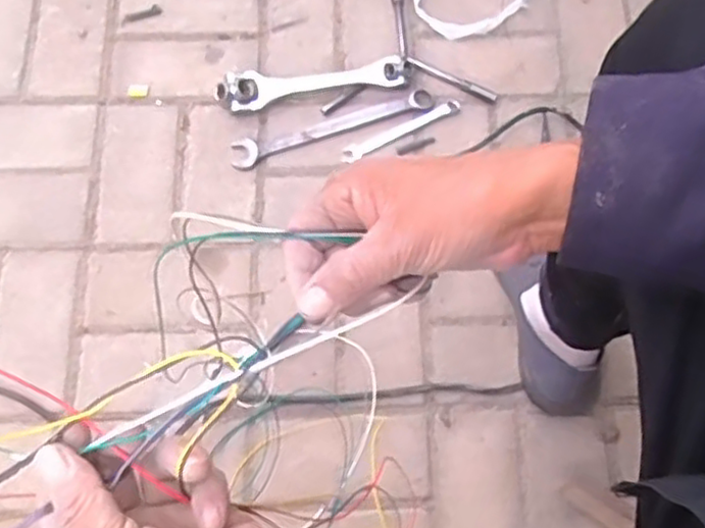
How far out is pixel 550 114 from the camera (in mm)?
914

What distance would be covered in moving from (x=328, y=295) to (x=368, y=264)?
25mm

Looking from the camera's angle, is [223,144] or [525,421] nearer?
[525,421]

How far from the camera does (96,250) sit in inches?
34.84

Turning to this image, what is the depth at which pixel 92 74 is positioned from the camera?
95.9cm

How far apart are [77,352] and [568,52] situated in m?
0.74

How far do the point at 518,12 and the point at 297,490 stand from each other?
0.68m

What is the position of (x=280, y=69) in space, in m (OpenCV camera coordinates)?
(-0.097, -0.262, 0.981)

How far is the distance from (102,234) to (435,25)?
51.4 centimetres

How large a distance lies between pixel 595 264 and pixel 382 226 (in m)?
0.12

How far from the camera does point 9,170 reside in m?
0.92

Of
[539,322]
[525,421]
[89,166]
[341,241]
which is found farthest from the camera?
[89,166]

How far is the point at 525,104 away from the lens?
938mm

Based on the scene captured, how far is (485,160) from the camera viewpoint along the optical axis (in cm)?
32.7

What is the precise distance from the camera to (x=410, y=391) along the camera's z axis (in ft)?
2.70

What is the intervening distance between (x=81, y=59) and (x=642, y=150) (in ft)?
2.76

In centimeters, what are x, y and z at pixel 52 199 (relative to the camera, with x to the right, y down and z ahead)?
(-36.5, -7.9, 90.5)

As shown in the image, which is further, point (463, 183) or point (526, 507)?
point (526, 507)

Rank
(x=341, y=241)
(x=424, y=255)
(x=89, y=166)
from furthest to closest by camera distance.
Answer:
(x=89, y=166) > (x=341, y=241) > (x=424, y=255)

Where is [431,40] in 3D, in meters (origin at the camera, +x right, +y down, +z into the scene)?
(0.107, -0.304, 0.974)

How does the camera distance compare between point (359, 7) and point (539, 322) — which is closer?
point (539, 322)

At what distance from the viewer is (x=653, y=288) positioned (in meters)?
0.36

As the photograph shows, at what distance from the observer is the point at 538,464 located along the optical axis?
79.8 centimetres
